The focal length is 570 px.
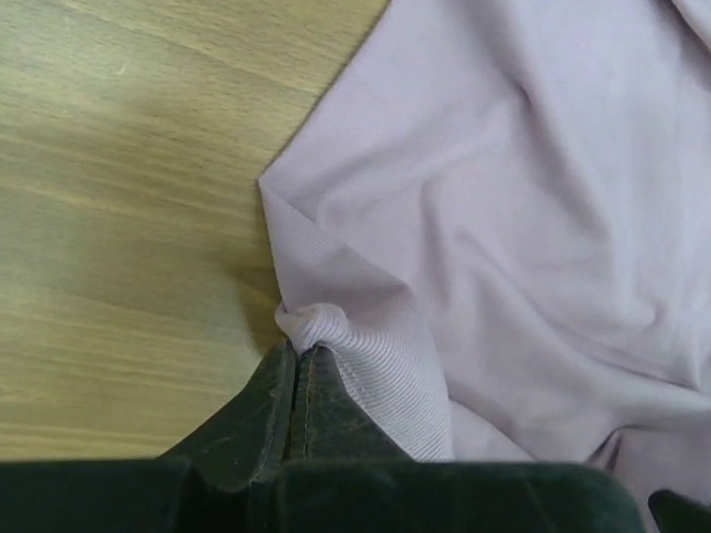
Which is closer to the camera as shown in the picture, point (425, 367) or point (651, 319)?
point (425, 367)

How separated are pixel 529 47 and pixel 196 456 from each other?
0.22 m

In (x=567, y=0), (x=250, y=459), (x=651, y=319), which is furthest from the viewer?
(x=651, y=319)

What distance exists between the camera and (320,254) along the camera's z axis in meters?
0.23

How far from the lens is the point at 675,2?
0.26m

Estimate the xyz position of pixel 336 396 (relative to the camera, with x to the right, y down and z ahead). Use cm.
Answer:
(-0.4, 2.4, 10.3)

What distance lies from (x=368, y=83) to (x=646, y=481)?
0.25 m

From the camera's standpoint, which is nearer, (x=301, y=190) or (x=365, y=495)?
(x=365, y=495)

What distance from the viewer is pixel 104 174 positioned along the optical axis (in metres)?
0.21

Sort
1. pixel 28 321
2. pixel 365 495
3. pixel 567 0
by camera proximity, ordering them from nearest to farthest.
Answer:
pixel 365 495
pixel 28 321
pixel 567 0

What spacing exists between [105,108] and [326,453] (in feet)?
0.59

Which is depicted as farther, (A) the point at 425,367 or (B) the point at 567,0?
(B) the point at 567,0

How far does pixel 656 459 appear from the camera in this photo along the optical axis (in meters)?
0.31

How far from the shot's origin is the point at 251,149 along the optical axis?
0.23m

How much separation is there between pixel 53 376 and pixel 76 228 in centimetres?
6.2

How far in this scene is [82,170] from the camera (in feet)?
0.69

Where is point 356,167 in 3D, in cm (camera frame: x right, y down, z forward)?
(0.0, -4.0, 23.7)

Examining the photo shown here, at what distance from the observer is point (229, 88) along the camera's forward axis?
0.728 feet

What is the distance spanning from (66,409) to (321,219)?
0.434 feet

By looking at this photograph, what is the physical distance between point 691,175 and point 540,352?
11.8 cm

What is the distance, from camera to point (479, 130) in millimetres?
246

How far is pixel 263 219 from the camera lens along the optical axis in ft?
0.78

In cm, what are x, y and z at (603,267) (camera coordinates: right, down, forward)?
(11.7, 0.1, 27.6)
